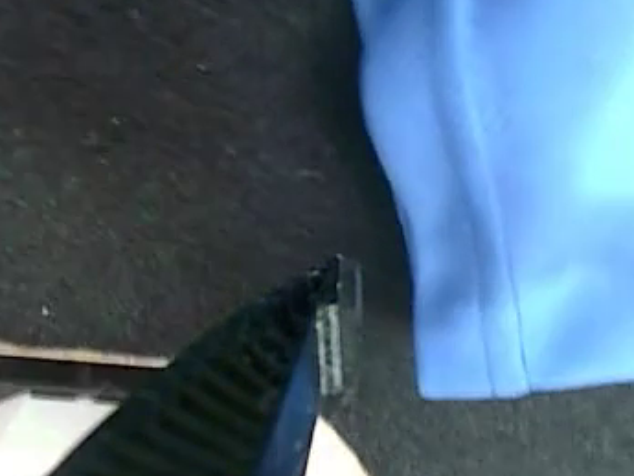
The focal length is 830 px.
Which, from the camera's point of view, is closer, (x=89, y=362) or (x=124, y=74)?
(x=124, y=74)

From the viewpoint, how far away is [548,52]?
0.125 meters

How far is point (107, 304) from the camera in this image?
18.7 cm

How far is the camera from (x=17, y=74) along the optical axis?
0.493ft

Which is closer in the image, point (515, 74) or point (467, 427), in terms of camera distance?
point (515, 74)

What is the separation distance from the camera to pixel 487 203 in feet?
0.468

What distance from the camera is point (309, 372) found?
11.7cm

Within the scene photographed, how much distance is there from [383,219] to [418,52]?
3.9 centimetres

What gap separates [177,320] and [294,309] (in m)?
0.071

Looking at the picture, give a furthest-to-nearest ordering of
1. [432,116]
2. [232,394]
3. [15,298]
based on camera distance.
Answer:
[15,298]
[432,116]
[232,394]

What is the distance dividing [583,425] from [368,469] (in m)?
0.053

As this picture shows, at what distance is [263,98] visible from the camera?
14.5cm

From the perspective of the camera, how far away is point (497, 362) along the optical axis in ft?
0.539

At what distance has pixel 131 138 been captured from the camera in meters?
0.155

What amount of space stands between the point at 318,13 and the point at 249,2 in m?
0.011

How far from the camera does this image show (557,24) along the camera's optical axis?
122mm

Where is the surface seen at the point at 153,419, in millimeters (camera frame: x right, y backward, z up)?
(-18, -98, -20)

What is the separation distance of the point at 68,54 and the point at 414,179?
0.208 feet

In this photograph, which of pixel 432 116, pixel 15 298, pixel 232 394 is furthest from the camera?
pixel 15 298

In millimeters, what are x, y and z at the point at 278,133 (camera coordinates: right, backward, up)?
(-7, -149, 19)

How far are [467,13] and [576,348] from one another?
73mm

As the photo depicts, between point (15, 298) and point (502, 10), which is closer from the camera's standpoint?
point (502, 10)

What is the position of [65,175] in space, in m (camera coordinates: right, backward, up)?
(-0.048, -0.164, 0.012)
